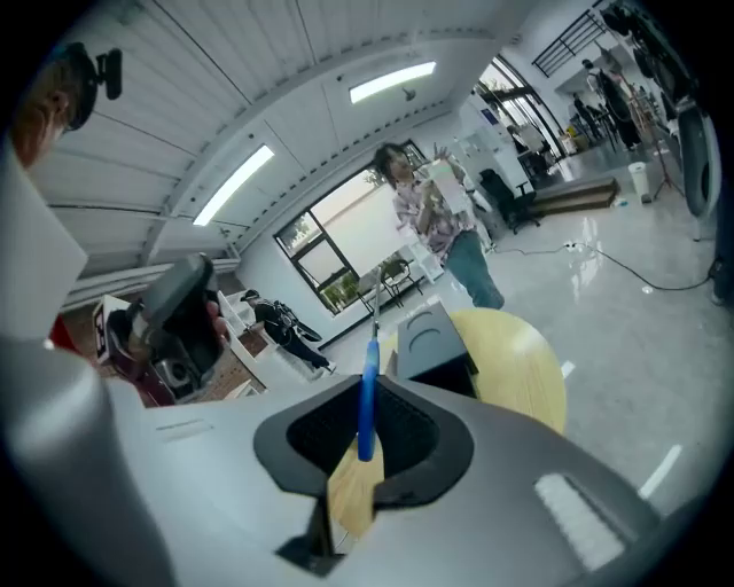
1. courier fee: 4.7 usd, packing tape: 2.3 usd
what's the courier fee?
4.7 usd
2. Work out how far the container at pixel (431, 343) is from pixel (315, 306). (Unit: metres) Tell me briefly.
Straight line: 3.35m.
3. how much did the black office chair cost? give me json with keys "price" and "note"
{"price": null, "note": "can't tell the price from a photo"}
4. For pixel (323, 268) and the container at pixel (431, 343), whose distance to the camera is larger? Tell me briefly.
That's pixel (323, 268).
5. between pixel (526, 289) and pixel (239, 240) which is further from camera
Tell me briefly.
My answer is pixel (239, 240).
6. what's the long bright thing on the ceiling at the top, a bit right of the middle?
a ceiling light
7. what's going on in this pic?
a fisheye view from a gripper in a bright, white-walled workspace, with a person standing and holding up a sheet by a round table and a few other people around.
